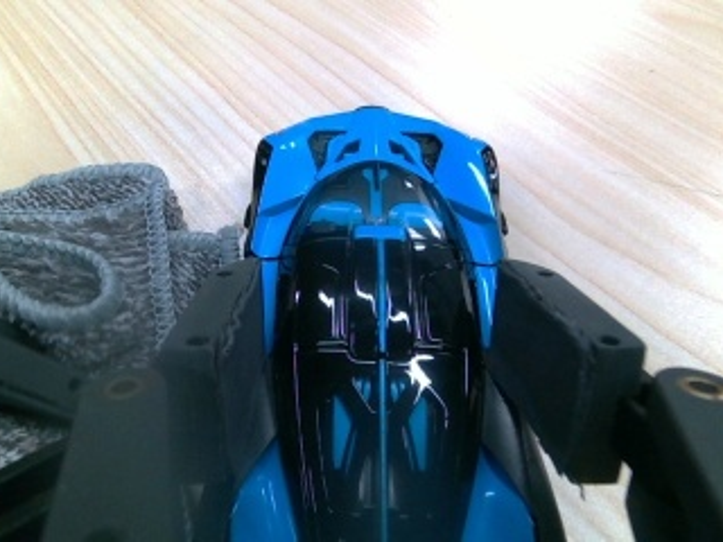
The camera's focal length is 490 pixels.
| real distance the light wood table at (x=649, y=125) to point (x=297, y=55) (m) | 0.132 |
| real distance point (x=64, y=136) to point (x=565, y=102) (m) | 0.181 |
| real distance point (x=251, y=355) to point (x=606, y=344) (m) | 0.054 |
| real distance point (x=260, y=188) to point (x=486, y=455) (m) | 0.076 |
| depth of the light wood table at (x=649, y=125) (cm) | 17.9 |
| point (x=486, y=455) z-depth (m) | 0.080 |
